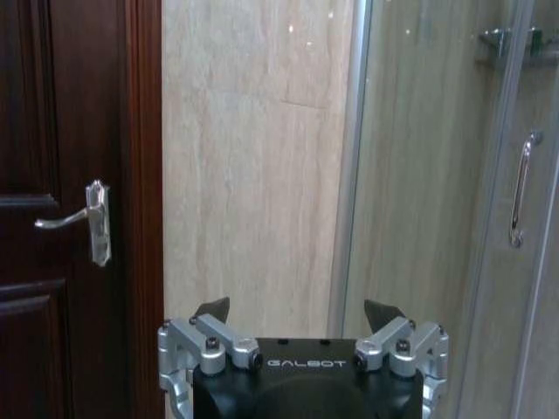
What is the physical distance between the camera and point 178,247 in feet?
2.12

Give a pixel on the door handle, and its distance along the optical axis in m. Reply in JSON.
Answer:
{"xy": [91, 223], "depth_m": 0.621}

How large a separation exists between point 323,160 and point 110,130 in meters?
0.53

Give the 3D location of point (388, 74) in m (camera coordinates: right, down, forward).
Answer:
(0.271, -0.270, 0.738)

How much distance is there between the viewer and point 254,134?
2.289 ft

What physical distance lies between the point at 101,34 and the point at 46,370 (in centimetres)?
57.0

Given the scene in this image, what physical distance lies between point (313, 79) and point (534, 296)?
0.59 meters

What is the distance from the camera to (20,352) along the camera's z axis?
610 mm

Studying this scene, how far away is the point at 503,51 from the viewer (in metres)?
0.53

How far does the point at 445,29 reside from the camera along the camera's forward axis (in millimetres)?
613

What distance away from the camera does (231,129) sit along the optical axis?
2.189 feet

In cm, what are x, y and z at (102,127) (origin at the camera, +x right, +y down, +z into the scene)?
(-39.5, -14.1, 61.7)

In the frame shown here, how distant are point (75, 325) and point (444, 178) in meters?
0.87

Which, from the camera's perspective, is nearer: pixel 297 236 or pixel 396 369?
pixel 396 369

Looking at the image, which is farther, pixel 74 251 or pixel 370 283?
pixel 370 283

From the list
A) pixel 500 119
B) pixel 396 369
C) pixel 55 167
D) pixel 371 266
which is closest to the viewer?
pixel 396 369

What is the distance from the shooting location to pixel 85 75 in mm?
590

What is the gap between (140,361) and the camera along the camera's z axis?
24.73 inches
